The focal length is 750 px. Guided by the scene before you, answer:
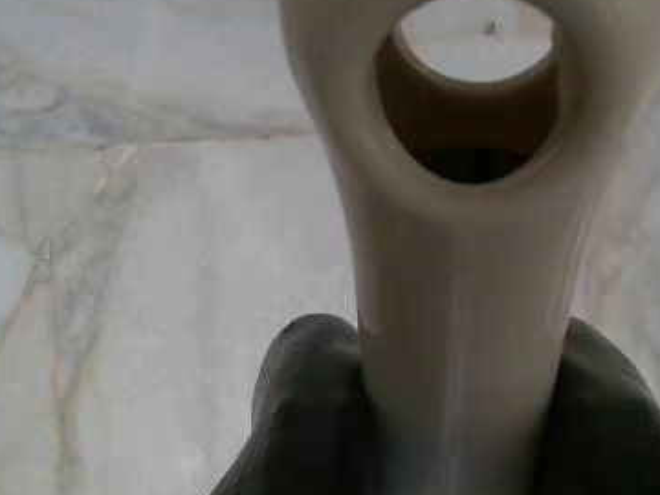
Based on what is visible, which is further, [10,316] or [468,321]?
[10,316]

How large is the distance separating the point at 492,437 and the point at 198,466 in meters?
0.594

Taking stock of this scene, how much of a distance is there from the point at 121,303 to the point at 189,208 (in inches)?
3.89

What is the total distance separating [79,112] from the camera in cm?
66.6

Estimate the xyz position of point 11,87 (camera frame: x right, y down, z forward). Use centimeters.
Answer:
(-26.6, -13.3, 67.3)

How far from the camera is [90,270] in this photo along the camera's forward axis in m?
0.652

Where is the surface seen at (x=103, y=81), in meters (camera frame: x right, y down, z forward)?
(-0.189, -0.138, 0.667)

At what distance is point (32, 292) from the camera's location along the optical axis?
0.654m

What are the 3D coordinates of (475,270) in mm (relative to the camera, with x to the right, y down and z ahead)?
(12, 2, 61)

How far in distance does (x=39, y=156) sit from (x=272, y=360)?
613 mm

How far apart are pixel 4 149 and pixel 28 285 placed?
0.116 meters

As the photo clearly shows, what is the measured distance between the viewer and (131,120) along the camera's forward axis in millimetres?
662

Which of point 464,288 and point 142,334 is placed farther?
point 142,334

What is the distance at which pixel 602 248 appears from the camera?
24.41 inches

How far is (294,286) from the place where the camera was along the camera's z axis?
637 millimetres

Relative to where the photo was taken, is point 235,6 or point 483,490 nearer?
point 483,490

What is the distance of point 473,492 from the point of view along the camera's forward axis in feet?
0.263

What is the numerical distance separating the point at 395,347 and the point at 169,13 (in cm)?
64.6

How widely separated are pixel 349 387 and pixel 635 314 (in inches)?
23.33

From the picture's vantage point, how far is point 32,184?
0.663 m

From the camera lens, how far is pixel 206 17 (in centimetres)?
66.5
